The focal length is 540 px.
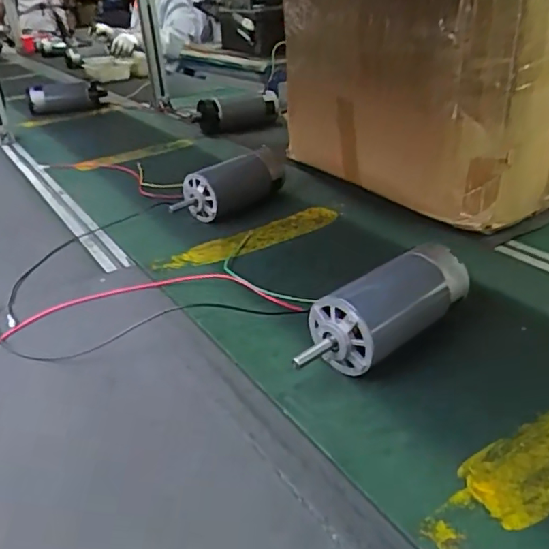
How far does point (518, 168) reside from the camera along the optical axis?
0.765 meters

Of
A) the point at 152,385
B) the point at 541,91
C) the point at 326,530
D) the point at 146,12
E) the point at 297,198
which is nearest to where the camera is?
the point at 326,530

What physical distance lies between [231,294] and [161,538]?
32.3 centimetres

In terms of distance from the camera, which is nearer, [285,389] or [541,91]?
[285,389]

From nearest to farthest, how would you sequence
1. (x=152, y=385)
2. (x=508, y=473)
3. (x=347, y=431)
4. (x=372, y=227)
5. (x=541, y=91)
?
1. (x=508, y=473)
2. (x=347, y=431)
3. (x=152, y=385)
4. (x=541, y=91)
5. (x=372, y=227)

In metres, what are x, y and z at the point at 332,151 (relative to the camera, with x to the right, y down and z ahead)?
(0.107, -0.229, 1.009)

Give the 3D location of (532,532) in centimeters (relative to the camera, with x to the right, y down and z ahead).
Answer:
(18.0, 18.0, 37.8)

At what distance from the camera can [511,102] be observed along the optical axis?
703 mm

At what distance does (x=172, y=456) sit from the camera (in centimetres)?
46.2

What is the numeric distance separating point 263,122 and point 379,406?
1.096 m

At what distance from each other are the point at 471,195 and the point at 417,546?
52.9 cm

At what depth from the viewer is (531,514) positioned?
1.284 feet

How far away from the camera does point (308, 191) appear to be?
1.009 m

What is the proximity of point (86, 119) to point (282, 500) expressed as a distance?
1.497 meters

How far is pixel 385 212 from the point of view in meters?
0.841

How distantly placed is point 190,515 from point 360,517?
127mm

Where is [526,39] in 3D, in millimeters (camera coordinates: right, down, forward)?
(308, -287, 661)

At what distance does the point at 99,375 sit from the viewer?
1.846 ft

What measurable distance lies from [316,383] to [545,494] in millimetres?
210

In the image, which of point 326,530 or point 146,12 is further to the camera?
point 146,12

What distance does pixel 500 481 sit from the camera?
16.40 inches

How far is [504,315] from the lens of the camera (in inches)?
23.73
